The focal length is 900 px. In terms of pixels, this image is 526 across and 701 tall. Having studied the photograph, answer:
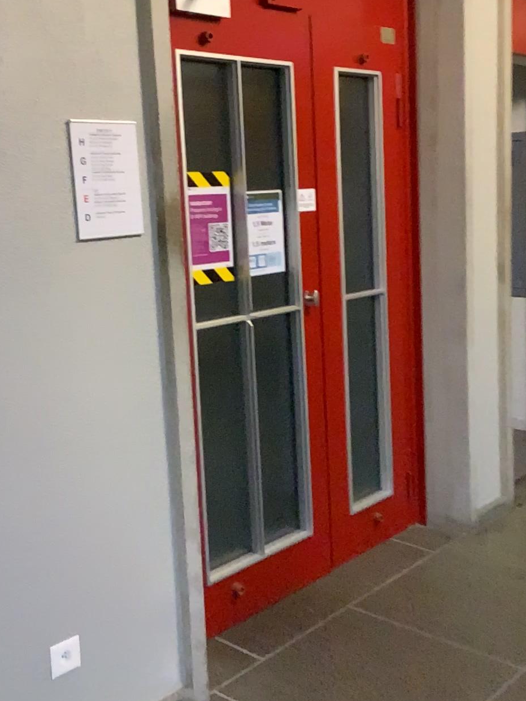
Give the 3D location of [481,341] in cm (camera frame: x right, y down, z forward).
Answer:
(93, -4, 379)

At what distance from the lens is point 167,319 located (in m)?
2.46

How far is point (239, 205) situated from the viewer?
122 inches

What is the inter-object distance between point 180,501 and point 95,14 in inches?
52.8

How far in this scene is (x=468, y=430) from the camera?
3.80 metres

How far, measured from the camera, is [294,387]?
3.32 m

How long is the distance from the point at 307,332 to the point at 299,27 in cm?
109

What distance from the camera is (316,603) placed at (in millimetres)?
3291

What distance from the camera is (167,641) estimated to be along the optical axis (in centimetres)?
263

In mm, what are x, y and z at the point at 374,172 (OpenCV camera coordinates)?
(464, -740, 3667)

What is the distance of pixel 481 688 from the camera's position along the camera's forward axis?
270 centimetres

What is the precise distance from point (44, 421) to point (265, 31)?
157 centimetres

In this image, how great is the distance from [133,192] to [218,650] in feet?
4.97

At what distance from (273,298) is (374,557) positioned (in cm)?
119

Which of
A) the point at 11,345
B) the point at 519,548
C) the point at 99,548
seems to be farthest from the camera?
the point at 519,548

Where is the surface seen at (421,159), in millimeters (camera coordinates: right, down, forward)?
(654, -789, 3642)

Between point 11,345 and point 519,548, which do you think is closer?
point 11,345

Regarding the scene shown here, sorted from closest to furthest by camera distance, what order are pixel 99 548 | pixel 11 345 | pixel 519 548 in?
pixel 11 345, pixel 99 548, pixel 519 548

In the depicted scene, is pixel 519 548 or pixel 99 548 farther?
pixel 519 548

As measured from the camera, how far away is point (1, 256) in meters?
2.13

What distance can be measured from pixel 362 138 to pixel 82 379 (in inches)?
68.2

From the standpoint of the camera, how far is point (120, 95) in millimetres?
2337
